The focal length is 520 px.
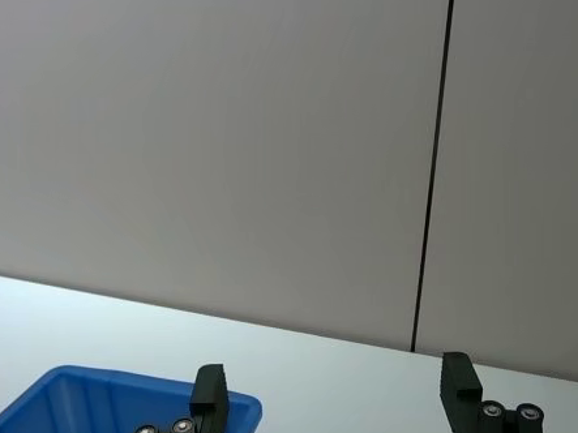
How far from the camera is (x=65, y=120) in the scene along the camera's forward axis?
0.63 metres

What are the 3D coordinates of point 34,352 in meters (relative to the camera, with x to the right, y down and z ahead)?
(-0.273, 0.147, 0.557)

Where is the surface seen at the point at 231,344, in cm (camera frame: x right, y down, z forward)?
(-6.4, 14.4, 57.2)

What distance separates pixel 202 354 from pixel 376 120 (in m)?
0.31

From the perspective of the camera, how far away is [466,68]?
46.0 centimetres

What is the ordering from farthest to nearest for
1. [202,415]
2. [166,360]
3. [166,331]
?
[166,331]
[166,360]
[202,415]

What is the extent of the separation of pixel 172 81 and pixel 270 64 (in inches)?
4.49

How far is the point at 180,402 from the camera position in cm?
39.1

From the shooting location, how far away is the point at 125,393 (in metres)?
0.40

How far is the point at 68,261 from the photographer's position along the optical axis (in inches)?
27.51

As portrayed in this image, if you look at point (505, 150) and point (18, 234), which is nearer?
point (505, 150)

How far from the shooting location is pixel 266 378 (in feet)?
1.70

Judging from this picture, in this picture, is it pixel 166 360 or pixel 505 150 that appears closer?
pixel 505 150

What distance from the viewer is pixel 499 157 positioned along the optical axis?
47.5 centimetres

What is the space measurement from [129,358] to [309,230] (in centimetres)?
23.7

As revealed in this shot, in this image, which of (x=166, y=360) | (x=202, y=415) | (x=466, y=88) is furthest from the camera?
(x=166, y=360)

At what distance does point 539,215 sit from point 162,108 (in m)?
0.41

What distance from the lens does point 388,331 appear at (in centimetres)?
57.8

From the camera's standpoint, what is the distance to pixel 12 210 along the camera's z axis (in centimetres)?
70.1

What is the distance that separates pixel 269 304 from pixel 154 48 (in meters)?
0.31

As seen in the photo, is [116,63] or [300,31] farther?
[116,63]

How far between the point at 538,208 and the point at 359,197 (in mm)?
175

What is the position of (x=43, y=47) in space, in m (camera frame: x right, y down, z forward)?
(-0.275, -0.189, 0.602)
